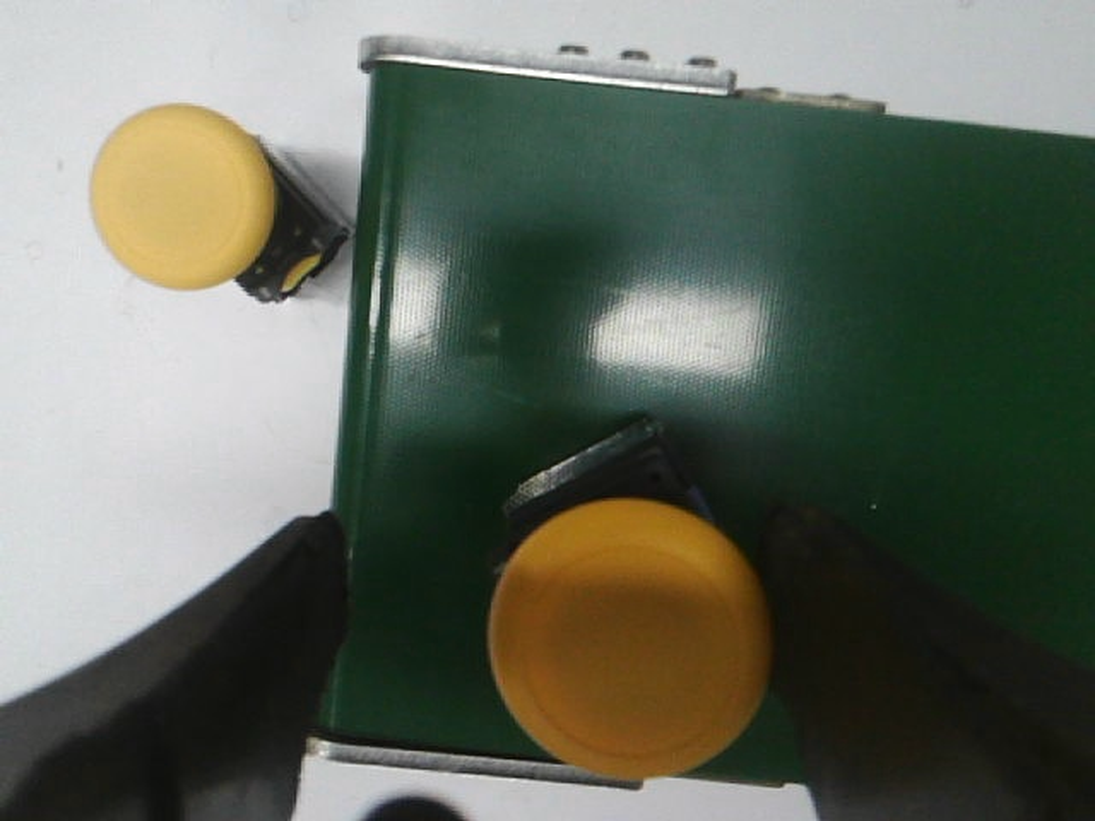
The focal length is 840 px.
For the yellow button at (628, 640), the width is 4.1 cm.
